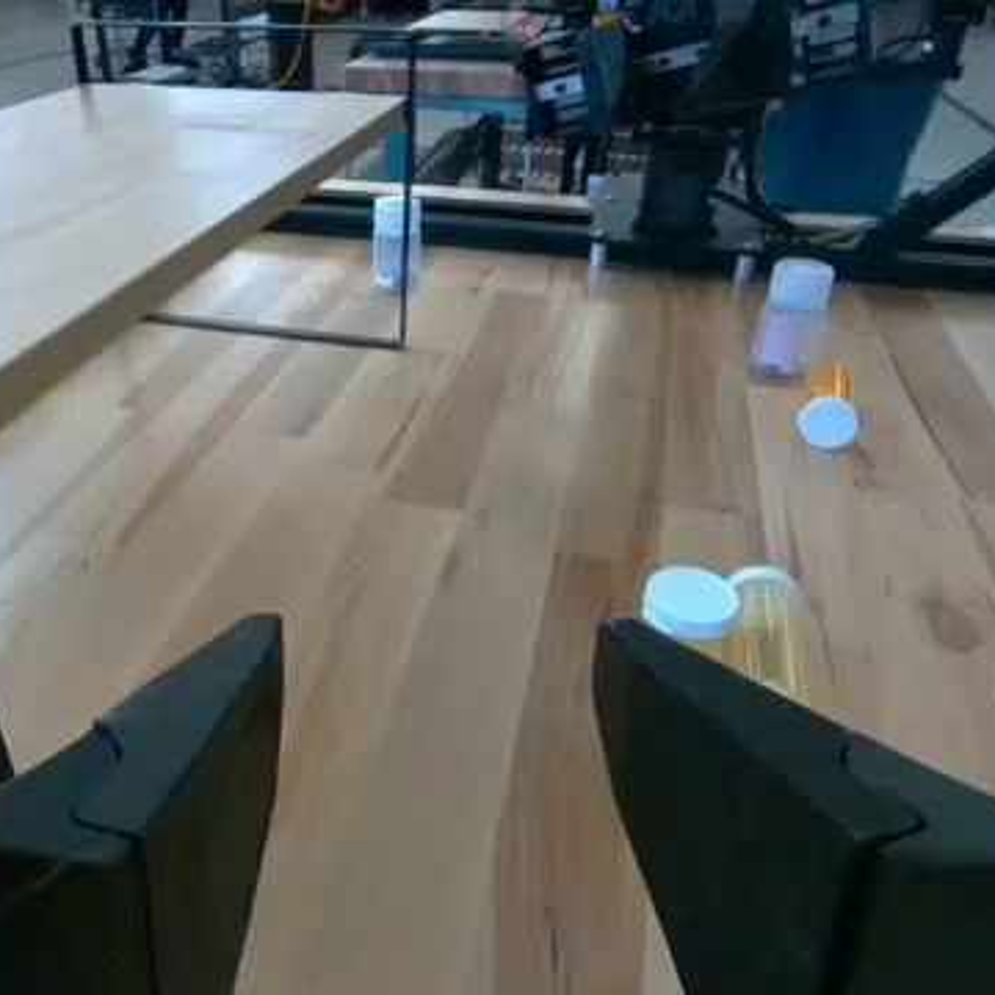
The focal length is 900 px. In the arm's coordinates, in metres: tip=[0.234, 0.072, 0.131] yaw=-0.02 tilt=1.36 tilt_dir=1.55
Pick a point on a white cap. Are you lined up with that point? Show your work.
White cap: pixel (689, 595)
Where the gripper would land if lowered vertically: below the picture
Offset right in the picture ≈ 0.080 m
Offset up in the picture ≈ 0.122 m
Picture right, in the arm's axes = (cos(yaw), sin(yaw)) = (cos(-0.02), sin(-0.02)) = (1.000, -0.020)
Picture up, in the arm's axes = (-sin(yaw), cos(yaw)) = (0.020, 1.000)
Move = offset right · picture right + offset up · picture up = 0.080 · (1.000, -0.020) + 0.122 · (0.020, 1.000) = (0.082, 0.120) m
Goal = tip + move = (0.234, 0.072) + (0.082, 0.120) = (0.316, 0.192) m
Distance to move = √(0.082² + 0.120²) = 0.145 m
Lined up (within 0.02 m)? 0.145 ≥ 0.02, so no
